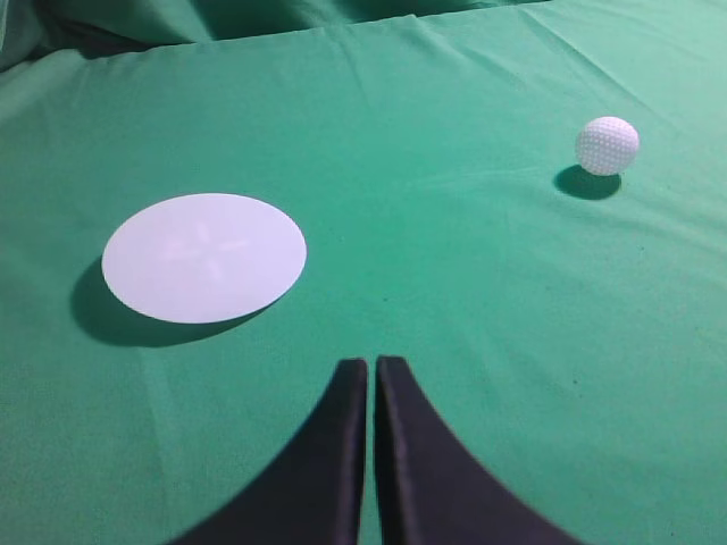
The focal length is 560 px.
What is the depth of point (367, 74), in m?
0.559
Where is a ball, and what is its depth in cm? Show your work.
Position in the image: (607, 147)
Endpoints: (604, 175), (610, 117)
Apparent span = sqrt((610 - 604)^2 + (175 - 117)^2) = 58 px
Actual span ≈ 3.8 cm
Distance = focal length * actual span / apparent span = 560 * 3.8 / 58 = 36.7 cm
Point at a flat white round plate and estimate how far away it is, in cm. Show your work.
Position in the image: (205, 258)
Endpoints: (101, 258), (306, 258)
Apparent span = 306 - 101 = 205 px
Actual span ≈ 12.0 cm
Distance = focal length * actual span / apparent span = 560 * 12.0 / 205 = 32.8 cm
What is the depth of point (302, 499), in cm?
6.9
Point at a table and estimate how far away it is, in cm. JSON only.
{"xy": [454, 284], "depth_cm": 32.2}
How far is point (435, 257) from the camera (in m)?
0.341
